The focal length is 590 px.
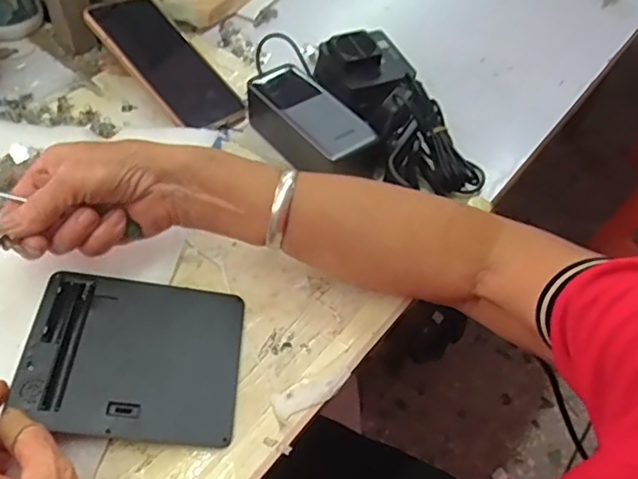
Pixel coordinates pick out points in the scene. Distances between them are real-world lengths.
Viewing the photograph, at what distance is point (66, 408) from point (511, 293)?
0.280 m

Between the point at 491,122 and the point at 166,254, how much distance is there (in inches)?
28.18

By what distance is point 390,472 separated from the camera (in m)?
0.634

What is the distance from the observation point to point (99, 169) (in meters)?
0.363

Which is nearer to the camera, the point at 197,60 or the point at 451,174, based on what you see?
the point at 451,174

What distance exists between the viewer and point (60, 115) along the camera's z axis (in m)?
0.532

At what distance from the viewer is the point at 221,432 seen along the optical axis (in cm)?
36.6

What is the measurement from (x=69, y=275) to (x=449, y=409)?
998 millimetres

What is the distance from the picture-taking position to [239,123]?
1.827 feet

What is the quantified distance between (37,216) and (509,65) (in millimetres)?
767

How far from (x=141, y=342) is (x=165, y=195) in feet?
0.324

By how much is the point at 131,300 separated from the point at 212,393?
8.8 centimetres

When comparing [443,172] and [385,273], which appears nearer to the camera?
[385,273]

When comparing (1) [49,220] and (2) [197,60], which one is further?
(2) [197,60]

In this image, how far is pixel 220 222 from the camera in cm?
39.8

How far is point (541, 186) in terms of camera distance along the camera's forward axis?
5.161 feet

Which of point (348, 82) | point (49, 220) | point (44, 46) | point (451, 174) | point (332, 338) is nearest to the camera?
point (49, 220)

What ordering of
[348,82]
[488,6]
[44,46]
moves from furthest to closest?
1. [488,6]
2. [44,46]
3. [348,82]

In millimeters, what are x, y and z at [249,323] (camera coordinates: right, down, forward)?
(-50, 60, 418)

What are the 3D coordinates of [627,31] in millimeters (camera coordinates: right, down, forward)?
(418, -282, 802)

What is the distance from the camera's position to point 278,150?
536mm

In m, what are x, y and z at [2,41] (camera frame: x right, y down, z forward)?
(-0.325, -0.203, 0.599)

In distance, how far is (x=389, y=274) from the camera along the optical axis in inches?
15.97
